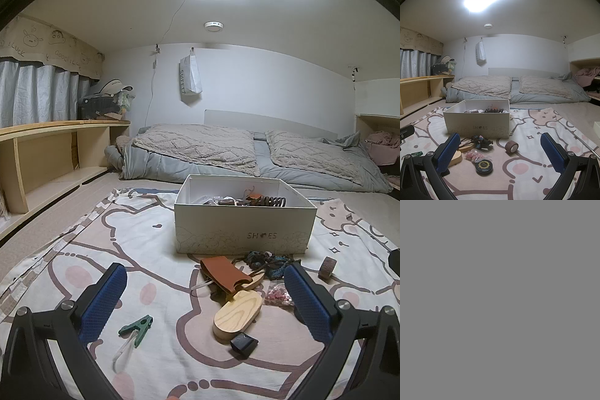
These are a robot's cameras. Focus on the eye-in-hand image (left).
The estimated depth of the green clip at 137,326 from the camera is 19.2 centimeters.
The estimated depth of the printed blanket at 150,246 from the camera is 39.4 centimeters.
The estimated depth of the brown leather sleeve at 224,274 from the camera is 27.8 centimeters.
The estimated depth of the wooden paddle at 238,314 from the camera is 21.4 centimeters.
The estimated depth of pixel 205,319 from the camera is 22.4 centimeters.
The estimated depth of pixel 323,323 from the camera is 5.5 centimeters.
